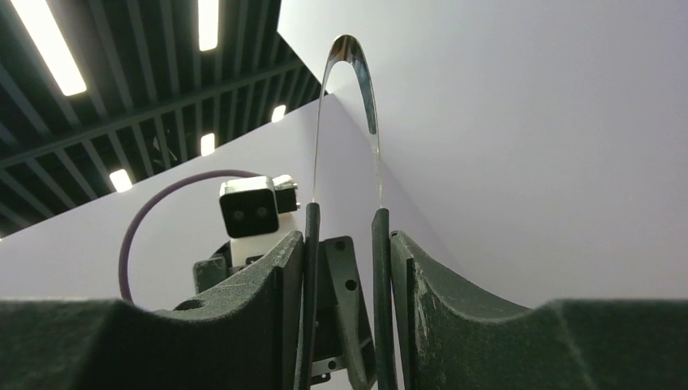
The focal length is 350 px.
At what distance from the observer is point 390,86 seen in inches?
35.13

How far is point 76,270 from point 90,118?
95.89 inches

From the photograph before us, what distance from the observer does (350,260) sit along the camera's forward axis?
10.01 inches

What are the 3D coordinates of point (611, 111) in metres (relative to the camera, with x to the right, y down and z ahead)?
(0.398, -0.136, 0.532)

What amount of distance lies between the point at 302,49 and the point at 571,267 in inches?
38.34

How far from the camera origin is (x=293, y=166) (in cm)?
93.6

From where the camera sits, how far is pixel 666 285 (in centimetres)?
58.1

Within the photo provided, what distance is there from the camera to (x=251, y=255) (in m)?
0.279

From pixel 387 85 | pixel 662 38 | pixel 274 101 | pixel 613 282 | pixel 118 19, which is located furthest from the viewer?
pixel 274 101

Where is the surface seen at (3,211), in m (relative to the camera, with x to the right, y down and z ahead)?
(-2.591, 0.080, 2.603)

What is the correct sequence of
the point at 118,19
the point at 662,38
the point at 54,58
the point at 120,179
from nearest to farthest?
the point at 662,38 → the point at 54,58 → the point at 118,19 → the point at 120,179

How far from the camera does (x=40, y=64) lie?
1.985 m

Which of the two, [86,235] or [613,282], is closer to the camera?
[613,282]

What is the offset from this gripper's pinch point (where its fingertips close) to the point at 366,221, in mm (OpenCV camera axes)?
(42, 38, 773)

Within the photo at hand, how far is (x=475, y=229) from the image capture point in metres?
0.877

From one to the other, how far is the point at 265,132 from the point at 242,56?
8.155 ft

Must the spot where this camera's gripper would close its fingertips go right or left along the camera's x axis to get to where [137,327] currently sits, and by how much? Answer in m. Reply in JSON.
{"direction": "left", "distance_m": 0.021}

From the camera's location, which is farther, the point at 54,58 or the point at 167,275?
the point at 54,58

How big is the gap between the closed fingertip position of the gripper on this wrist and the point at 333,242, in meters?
0.114

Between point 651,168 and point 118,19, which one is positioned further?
point 118,19

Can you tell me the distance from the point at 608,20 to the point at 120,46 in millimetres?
2710

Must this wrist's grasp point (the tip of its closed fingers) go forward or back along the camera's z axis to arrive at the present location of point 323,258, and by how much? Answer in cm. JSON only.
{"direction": "forward", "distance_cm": 10.9}

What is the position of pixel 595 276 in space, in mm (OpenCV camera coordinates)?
(474, 147, 676)

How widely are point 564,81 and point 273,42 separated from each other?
123.74 inches

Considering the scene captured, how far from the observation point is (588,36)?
51.1cm

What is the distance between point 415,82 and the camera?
0.818 m

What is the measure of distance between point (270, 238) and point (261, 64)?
3430 mm
